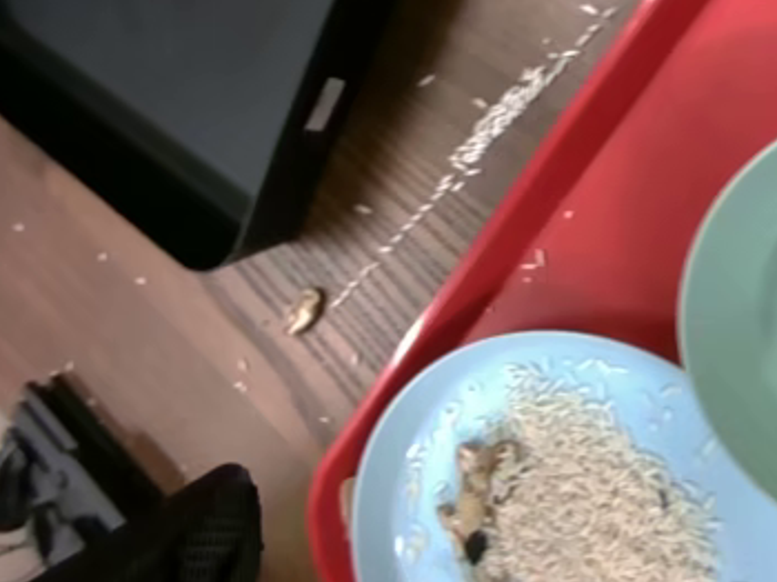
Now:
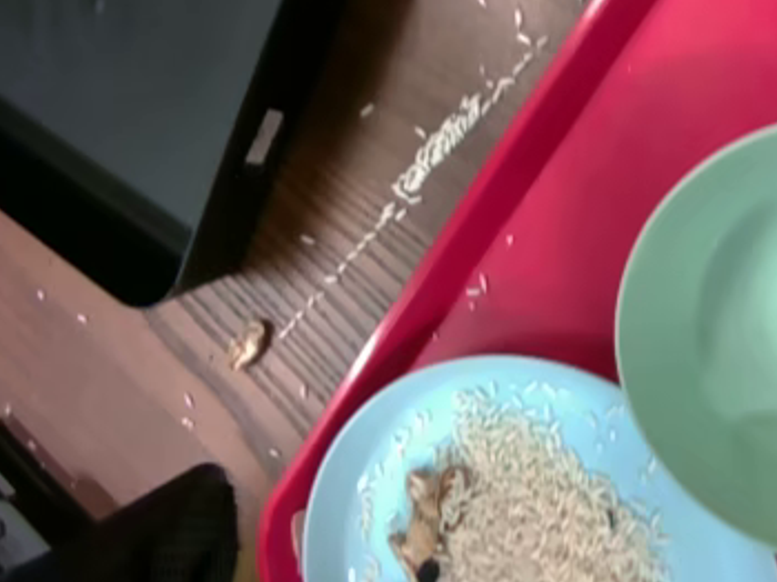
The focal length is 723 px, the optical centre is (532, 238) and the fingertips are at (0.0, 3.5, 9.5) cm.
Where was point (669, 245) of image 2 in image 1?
[736, 225]
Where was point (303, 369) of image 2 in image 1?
[355, 338]
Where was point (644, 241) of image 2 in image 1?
[711, 221]
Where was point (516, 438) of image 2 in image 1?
[568, 415]
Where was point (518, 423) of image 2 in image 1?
[571, 399]
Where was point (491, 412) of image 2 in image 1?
[544, 387]
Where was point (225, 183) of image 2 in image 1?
[285, 151]
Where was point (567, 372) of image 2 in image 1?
[623, 350]
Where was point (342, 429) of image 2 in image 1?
[394, 399]
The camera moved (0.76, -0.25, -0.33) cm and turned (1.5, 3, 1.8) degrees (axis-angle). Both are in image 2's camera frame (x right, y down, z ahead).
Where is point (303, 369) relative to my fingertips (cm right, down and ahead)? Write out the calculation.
In image 1: (355, 338)
Lens distortion: small, but there's too little parallax to triangulate reliably
Depth by eye: about 30.9 cm
Right of the camera = (x - centre x) * depth / focal length = (303 - 532) * 30.9 / 723 = -9.8 cm
Down from the camera = (y - centre y) * depth / focal length = (369 - 238) * 30.9 / 723 = 5.6 cm
Offset = (right, down, depth) - fingertips = (-9.8, 5.6, 30.9) - (0.0, 3.5, 9.5) = (-9.8, 2.1, 21.4) cm
Between the fingers? no
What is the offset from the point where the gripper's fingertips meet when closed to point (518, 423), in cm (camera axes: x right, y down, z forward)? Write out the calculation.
In image 1: (571, 399)
Lens distortion: small
Corrected for the turn = (571, 399) rotated by (-1.5, -3, -1.8) degrees = (539, 418)
Shift in x = 539 - 518 = 21 px
Pixels from centre = 539 - 532 = 7 px
Depth = (focal length * move right - pixels from centre * move ahead) / shift = (723 * 0.76 - 7 * (-0.33)) / 21 = (549.48 - (-2.31)) / 21 = 551.79 / 21 = 26.3 cm
Right of the camera = (x - centre x) * depth / focal length = (518 - 532) * 26.3 / 723 = -0.5 cm
Down from the camera = (y - centre y) * depth / focal length = (423 - 238) * 26.3 / 723 = 6.7 cm
Offset = (right, down, depth) - fingertips = (-0.5, 6.7, 26.3) - (0.0, 3.5, 9.5) = (-0.5, 3.2, 16.8) cm
Between the fingers? no
